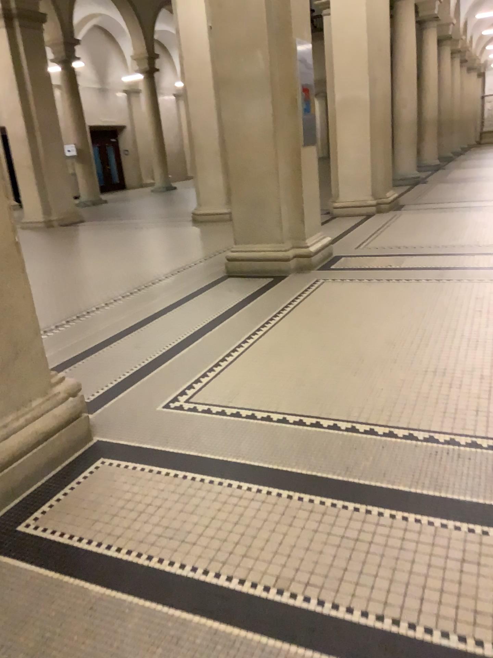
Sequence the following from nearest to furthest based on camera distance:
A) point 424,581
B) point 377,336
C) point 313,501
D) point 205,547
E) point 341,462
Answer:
1. point 424,581
2. point 205,547
3. point 313,501
4. point 341,462
5. point 377,336

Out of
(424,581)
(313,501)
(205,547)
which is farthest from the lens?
(313,501)

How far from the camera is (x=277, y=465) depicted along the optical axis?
85.0 inches

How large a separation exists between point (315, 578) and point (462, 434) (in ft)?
3.19

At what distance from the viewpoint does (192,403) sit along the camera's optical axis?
9.10ft

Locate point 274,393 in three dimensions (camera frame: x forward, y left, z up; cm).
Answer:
(280, -15, -37)

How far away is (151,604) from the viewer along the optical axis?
154 cm

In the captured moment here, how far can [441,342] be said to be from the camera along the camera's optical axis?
319 cm

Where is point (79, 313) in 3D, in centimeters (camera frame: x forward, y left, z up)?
(457, 139, 7)

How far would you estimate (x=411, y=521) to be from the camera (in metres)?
1.75

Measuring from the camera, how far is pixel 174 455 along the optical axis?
91.0 inches

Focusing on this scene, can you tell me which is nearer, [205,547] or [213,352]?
[205,547]

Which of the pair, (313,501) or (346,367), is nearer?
(313,501)

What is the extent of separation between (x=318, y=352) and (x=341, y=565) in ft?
5.76

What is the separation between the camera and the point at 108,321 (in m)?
4.32

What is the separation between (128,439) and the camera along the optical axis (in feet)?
8.13

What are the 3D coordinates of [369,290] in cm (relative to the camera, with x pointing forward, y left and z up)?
(442, -101, 25)

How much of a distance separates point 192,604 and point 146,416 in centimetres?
125

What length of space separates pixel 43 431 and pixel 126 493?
0.46m

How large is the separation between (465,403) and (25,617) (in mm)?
1913

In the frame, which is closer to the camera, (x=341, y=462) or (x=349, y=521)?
(x=349, y=521)

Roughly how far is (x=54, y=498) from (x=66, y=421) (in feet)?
1.23

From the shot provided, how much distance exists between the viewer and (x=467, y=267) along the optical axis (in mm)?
4762
